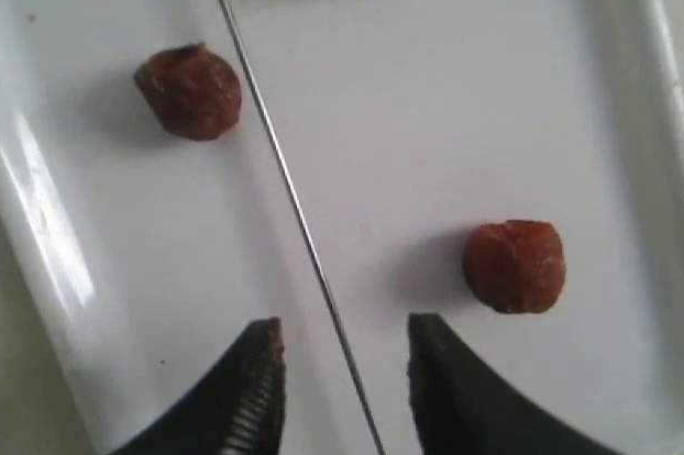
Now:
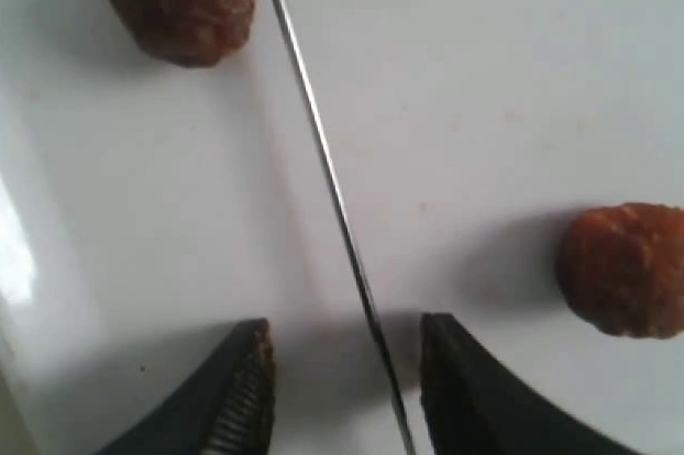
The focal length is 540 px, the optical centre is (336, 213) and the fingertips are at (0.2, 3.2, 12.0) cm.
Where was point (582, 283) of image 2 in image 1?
[477, 276]
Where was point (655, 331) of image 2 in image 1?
[529, 307]
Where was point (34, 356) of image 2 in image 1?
[84, 350]
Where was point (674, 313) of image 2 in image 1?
[539, 293]
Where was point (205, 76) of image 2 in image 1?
[210, 146]
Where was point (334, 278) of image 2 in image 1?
[303, 282]
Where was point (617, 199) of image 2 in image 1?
[500, 217]
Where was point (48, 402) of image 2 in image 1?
[93, 387]
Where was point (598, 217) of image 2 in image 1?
[488, 230]
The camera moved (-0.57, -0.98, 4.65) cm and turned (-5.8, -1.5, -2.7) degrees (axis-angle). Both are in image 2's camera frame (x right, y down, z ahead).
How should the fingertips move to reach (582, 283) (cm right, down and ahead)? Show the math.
Match in image 1: (477, 276)
Lens distortion: small
With the camera's turn undone = (477, 276) rotated by (5.8, 1.5, 2.7) degrees = (489, 228)
Shift in x = 489 − 582 = -93 px
Pixels from centre = 489 − 336 = 153 px
Depth = (focal length × move right − pixels from centre × move ahead) / shift = (540 × (-0.57) − 153 × 4.65) / (-93) = (-307.8 − 711.45) / (-93) = -1019.25 / (-93) = 11.0 cm
Right of the camera = (x − centre x) × depth / focal length = (582 − 336) × 11.0 / 540 = 5.0 cm
Down from the camera = (y − centre y) × depth / focal length = (283 − 213) × 11.0 / 540 = 1.4 cm
From the fingertips = (right, down, depth) − fingertips = (5.0, 1.4, 11.0) − (0.2, 3.2, 12.0) = (4.8, -1.8, -1.0) cm
Between the fingers? no
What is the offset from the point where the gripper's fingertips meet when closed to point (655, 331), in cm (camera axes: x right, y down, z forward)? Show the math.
Match in image 1: (529, 307)
Lens distortion: small
With the camera's turn undone = (529, 307) rotated by (5.8, 1.5, 2.7) degrees = (539, 261)
Shift in x = 539 − 655 = -116 px
Pixels from centre = 539 − 336 = 203 px
Depth = (focal length × move right − pixels from centre × move ahead) / shift = (540 × (-0.57) − 203 × 4.65) / (-116) = (-307.8 − 943.95) / (-116) = -1251.75 / (-116) = 10.8 cm
Right of the camera = (x − centre x) × depth / focal length = (655 − 336) × 10.8 / 540 = 6.4 cm
Down from the camera = (y − centre y) × depth / focal length = (331 − 213) × 10.8 / 540 = 2.4 cm
From the fingertips = (right, down, depth) − fingertips = (6.4, 2.4, 10.8) − (0.2, 3.2, 12.0) = (6.2, -0.8, -1.2) cm
Between the fingers? no
